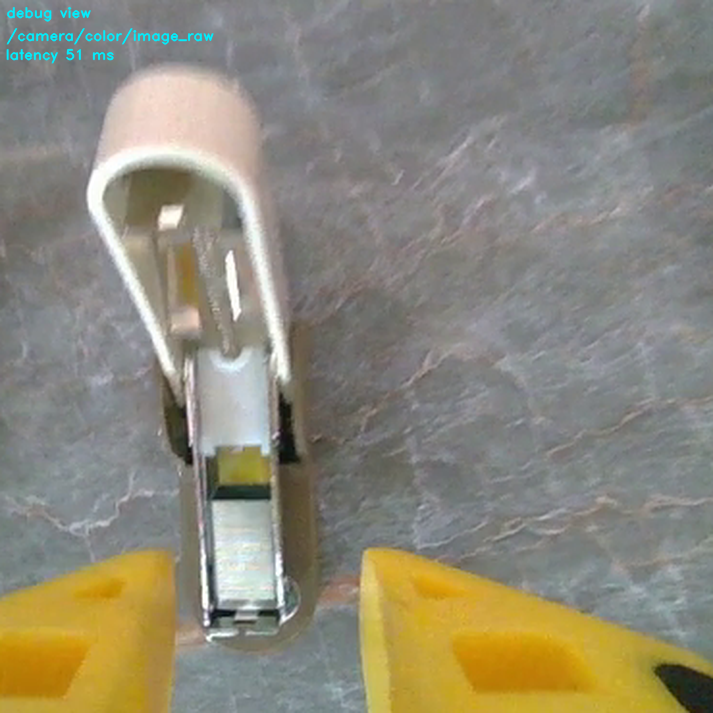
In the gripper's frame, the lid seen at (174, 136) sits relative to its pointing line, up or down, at 51 mm up.
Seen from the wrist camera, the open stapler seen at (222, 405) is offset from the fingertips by 9 mm left.
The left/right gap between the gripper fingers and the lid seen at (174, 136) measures 12 mm left.
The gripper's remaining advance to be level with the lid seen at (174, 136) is 22 mm.
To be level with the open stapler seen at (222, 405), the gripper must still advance 48 mm.
